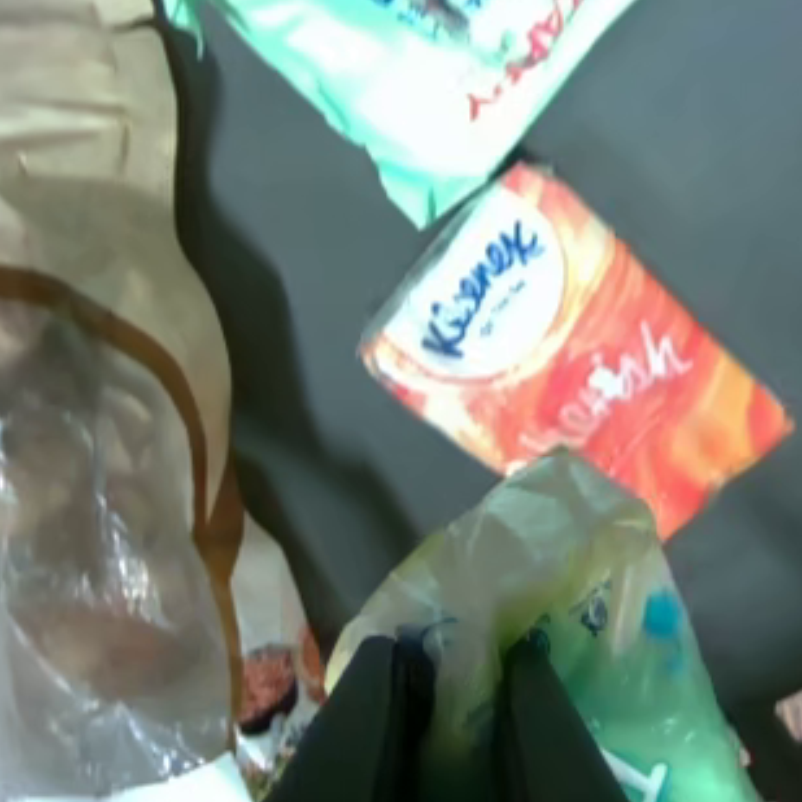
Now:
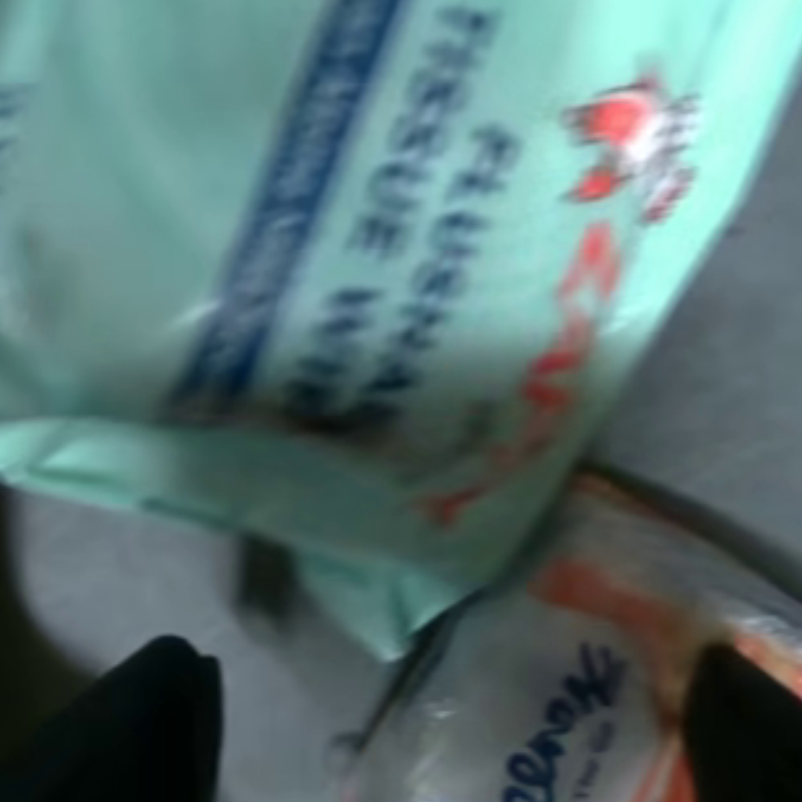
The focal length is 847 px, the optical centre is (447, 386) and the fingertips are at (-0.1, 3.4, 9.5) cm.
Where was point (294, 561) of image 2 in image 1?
[376, 169]
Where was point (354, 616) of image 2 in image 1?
[405, 202]
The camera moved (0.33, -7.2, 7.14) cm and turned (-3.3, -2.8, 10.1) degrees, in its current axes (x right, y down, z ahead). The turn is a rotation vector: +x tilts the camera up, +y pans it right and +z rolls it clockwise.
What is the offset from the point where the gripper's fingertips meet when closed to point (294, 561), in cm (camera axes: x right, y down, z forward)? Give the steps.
In image 1: (376, 169)
Lens distortion: small
Without the rotation = (376, 169) rotated by (3.3, 2.8, -10.1) degrees = (375, 130)
Shift in y = 130 − 561 = -431 px
Pixels from centre = 130 − 386 = -256 px
Depth = (focal length × move down − pixels from centre × move ahead) ÷ shift = (847 × (-7.2) − (-256) × 7.14) ÷ (-431) = (-6098.4 − (-1827.84)) ÷ (-431) = -4270.56 ÷ (-431) = 9.9 cm
Right of the camera = (x − centre x) × depth ÷ focal length = (294 − 447) × 9.9 ÷ 847 = -1.8 cm
Down from the camera = (y − centre y) × depth ÷ focal length = (561 − 386) × 9.9 ÷ 847 = 2.0 cm
Offset = (right, down, depth) − fingertips = (-1.8, 2.0, 9.9) − (-0.1, 3.4, 9.5) = (-1.7, -1.4, 0.4) cm
Between the fingers? maybe
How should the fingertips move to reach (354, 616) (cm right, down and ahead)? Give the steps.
In image 1: (405, 202)
Lens distortion: small
Without the rotation = (405, 202) rotated by (3.3, 2.8, -10.1) degrees = (410, 158)
Shift in y = 158 − 616 = -458 px
Pixels from centre = 158 − 386 = -228 px
Depth = (focal length × move down − pixels from centre × move ahead) ÷ shift = (847 × (-7.2) − (-228) × 7.14) ÷ (-458) = (-6098.4 − (-1627.92)) ÷ (-458) = -4470.48 ÷ (-458) = 9.8 cm
Right of the camera = (x − centre x) × depth ÷ focal length = (354 − 447) × 9.8 ÷ 847 = -1.1 cm
Down from the camera = (y − centre y) × depth ÷ focal length = (616 − 386) × 9.8 ÷ 847 = 2.7 cm
Offset = (right, down, depth) − fingertips = (-1.1, 2.7, 9.8) − (-0.1, 3.4, 9.5) = (-1.0, -0.7, 0.3) cm
Between the fingers? maybe
